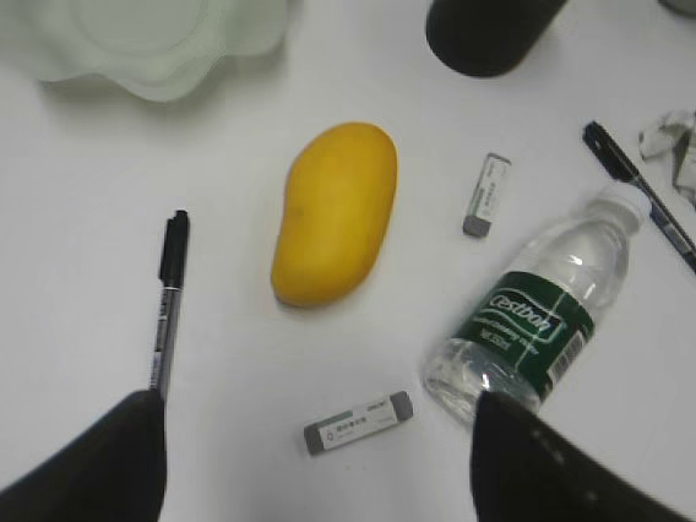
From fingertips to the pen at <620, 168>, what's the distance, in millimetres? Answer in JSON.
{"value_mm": 365}
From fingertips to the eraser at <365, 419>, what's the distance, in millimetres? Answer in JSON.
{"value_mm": 229}
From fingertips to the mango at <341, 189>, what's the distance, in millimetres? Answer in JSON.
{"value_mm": 213}
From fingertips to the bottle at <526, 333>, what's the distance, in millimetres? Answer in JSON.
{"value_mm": 212}
